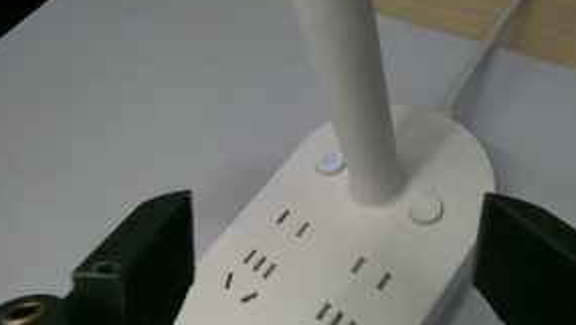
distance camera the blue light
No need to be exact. ~215 mm
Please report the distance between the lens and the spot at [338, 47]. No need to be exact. ~128 mm
